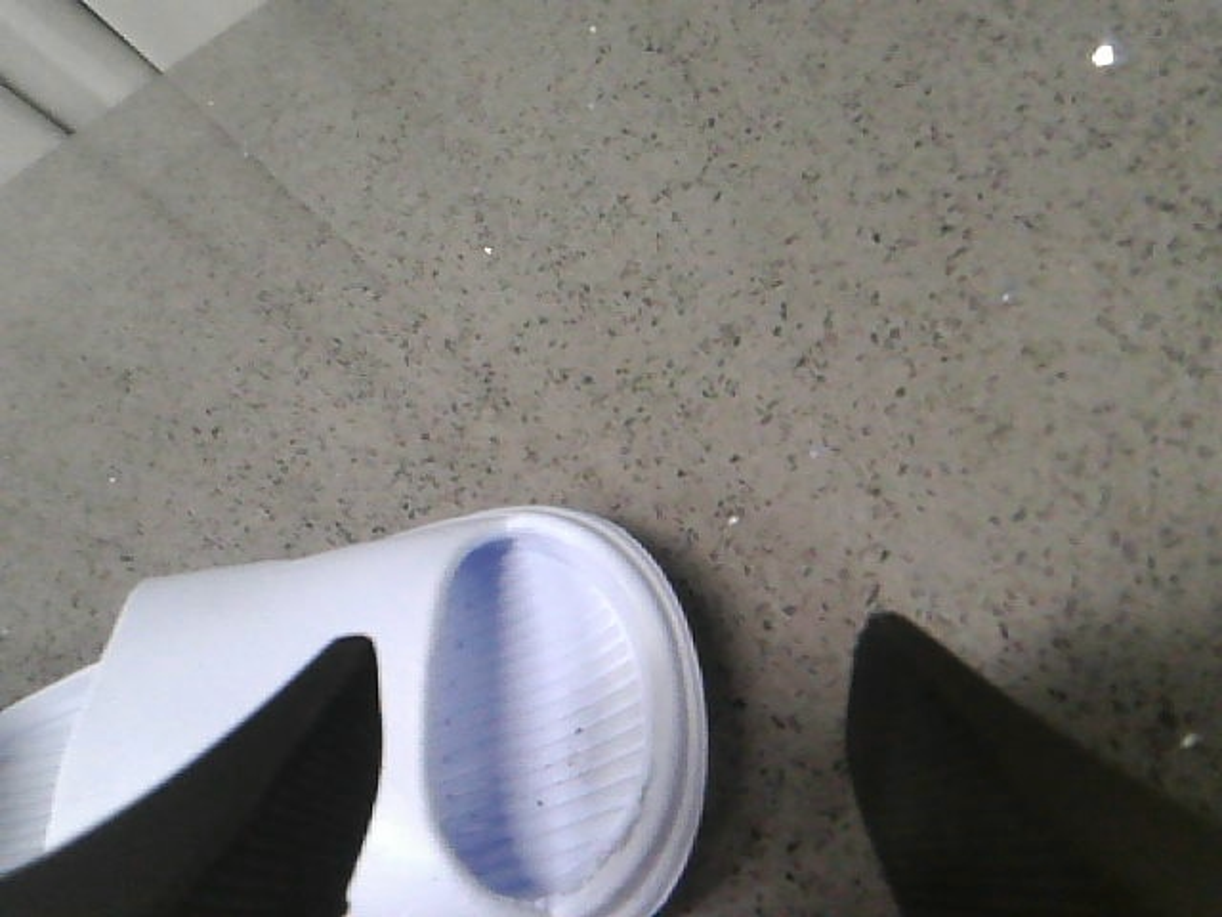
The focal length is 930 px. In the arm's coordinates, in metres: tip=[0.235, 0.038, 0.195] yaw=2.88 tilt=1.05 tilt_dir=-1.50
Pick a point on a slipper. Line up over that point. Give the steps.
Slipper: pixel (545, 730)
Going straight down, the gripper lands at: (835, 815)
Error right in the image: about -0.052 m
Error up in the image: about 0.020 m
Image right, in the arm's axes = (cos(yaw), sin(yaw)) = (cos(2.88), sin(2.88)) = (-0.966, 0.259)
Image up, in the arm's axes = (-sin(yaw), cos(yaw)) = (-0.259, -0.966)
Move = error right * image right + error up * image up = -0.052 * (-0.966, 0.259) + 0.020 * (-0.259, -0.966) = (0.045, -0.033) m
Target = tip + move = (0.235, 0.038) + (0.045, -0.033) = (0.280, 0.005) m
Distance to move = sqrt(0.045^2 + (-0.033)^2) = 0.056 m
Lined up before the move (within 0.02 m)? 0.056 >= 0.02, so no
